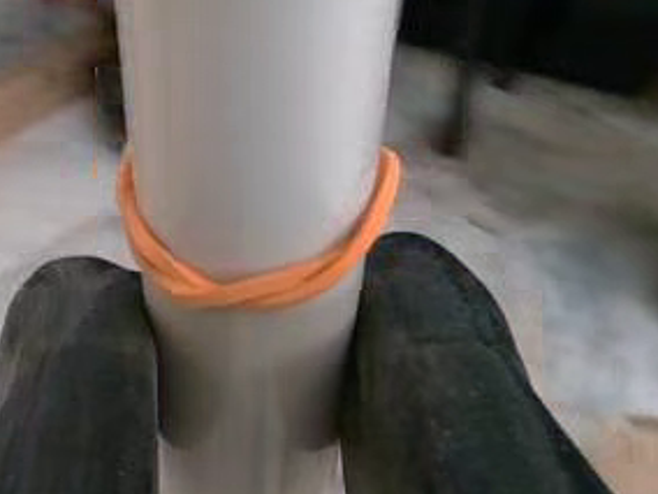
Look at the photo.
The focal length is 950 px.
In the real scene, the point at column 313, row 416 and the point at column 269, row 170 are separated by 3.1cm, point to point.
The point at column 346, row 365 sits 9.1cm from the camera.
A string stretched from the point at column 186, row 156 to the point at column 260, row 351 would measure 2.0cm.
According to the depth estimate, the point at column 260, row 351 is 8.2cm from the camera.
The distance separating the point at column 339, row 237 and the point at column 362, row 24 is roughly 1.8cm.
